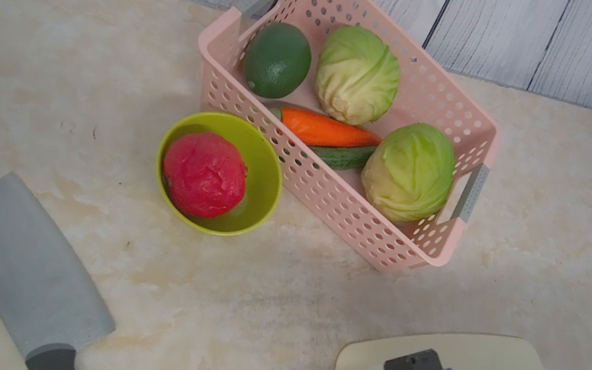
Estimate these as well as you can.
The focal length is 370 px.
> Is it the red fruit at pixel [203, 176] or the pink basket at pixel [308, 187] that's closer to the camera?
red fruit
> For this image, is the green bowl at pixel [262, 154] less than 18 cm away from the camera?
No.
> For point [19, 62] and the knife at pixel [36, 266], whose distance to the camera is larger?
point [19, 62]
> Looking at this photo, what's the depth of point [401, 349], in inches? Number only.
14.7
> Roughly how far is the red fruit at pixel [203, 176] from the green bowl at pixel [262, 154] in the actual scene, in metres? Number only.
0.074
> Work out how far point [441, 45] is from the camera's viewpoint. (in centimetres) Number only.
57.2
